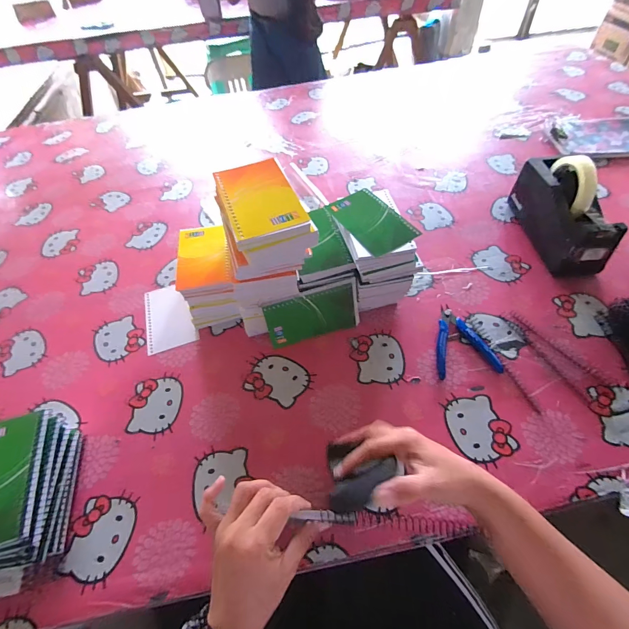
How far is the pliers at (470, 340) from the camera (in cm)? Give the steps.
Edges: (443, 309), (443, 380)
True span across the view ≈ 10.3 cm
Span in the image = 380 - 309 = 71 px
Focal length ≈ 330 px
Depth = focal length · true span / span in the image = 330 · 10.3 / 71 = 47.9 cm
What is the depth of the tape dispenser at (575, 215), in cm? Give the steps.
Edges: (536, 157), (596, 273)
True span across the view ≈ 21.4 cm
Span in the image = √((596 - 536)² + (273 - 157)²) = 131 px
Depth = focal length · true span / span in the image = 330 · 21.4 / 131 = 53.9 cm
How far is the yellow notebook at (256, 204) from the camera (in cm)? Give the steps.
Edges: (249, 164), (273, 242)
True span across the view ≈ 9.3 cm
Span in the image = √((273 - 249)² + (242 - 164)²) = 82 px
Depth = focal length · true span / span in the image = 330 · 9.3 / 82 = 37.4 cm
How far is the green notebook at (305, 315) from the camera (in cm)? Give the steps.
Edges: (266, 327), (357, 302)
True span across the view ≈ 13.6 cm
Span in the image = √((357 - 266)² + (327 - 302)²) = 94 px
Depth = focal length · true span / span in the image = 330 · 13.6 / 94 = 47.7 cm
